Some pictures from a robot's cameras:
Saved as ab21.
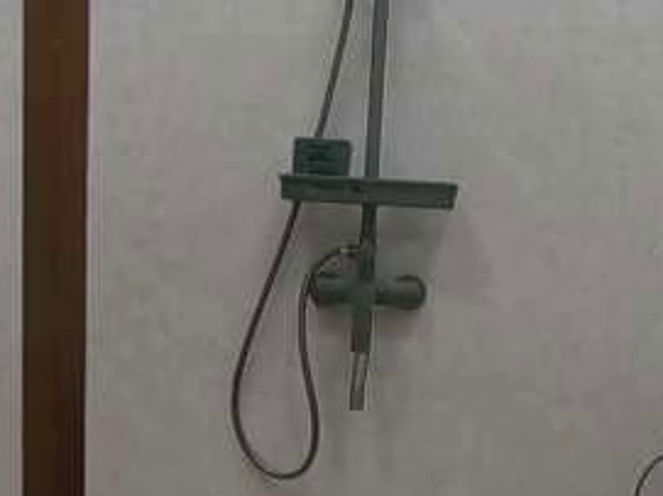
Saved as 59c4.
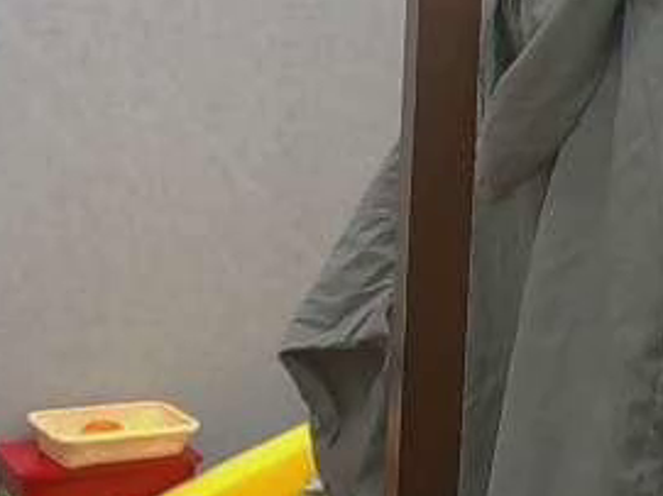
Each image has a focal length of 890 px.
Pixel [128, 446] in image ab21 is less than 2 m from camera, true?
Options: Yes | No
Yes
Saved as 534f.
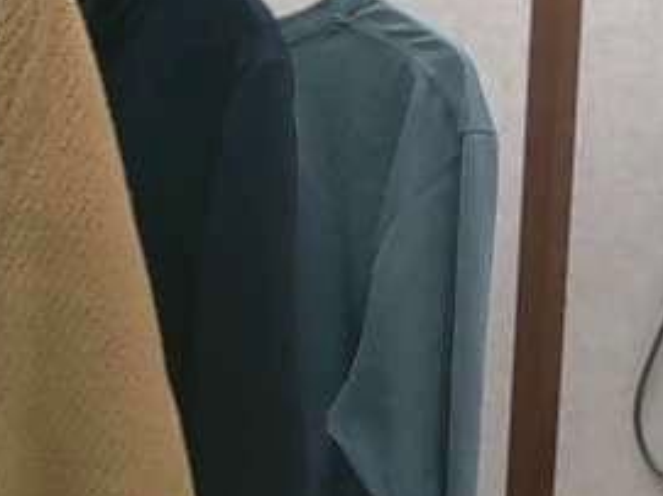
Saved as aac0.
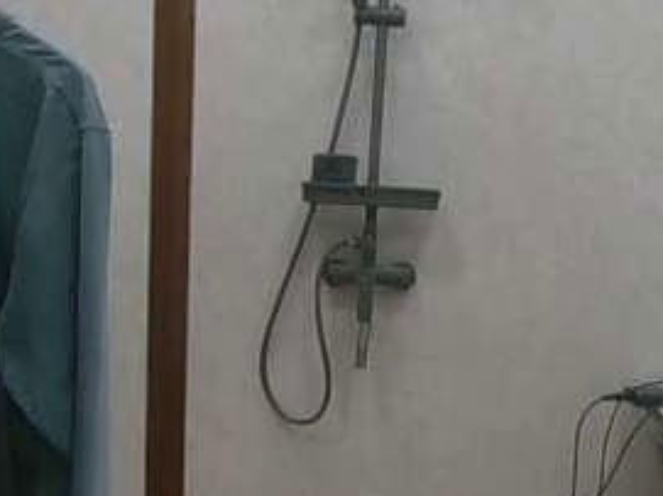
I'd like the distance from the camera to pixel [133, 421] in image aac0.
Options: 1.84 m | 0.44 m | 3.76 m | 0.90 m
1.84 m
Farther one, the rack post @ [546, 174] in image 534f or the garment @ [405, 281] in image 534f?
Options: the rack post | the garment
the rack post
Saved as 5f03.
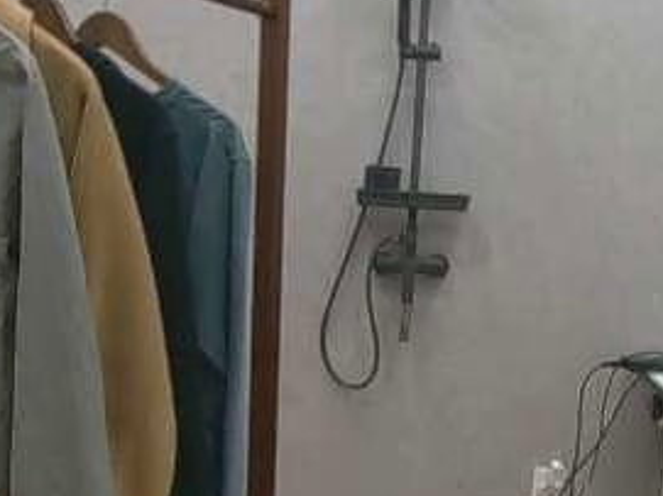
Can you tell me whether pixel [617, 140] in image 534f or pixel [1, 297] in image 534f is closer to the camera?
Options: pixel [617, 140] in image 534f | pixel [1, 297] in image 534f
pixel [1, 297] in image 534f
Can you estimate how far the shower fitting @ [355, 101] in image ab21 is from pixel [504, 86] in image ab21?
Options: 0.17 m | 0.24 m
0.24 m
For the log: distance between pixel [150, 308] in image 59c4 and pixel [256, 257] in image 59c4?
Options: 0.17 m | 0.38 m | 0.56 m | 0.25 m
0.25 m
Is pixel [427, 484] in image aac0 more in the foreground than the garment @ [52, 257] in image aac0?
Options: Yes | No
No
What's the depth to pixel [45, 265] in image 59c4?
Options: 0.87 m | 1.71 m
1.71 m
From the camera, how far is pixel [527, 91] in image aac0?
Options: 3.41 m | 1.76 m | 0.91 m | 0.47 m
1.76 m
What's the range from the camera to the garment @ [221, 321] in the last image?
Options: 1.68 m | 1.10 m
1.10 m
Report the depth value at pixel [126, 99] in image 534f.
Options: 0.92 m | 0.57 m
0.57 m
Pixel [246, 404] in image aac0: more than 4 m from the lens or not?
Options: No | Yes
No
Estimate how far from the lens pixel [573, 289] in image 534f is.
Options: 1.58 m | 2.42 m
1.58 m
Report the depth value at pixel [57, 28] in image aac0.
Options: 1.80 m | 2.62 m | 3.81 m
1.80 m
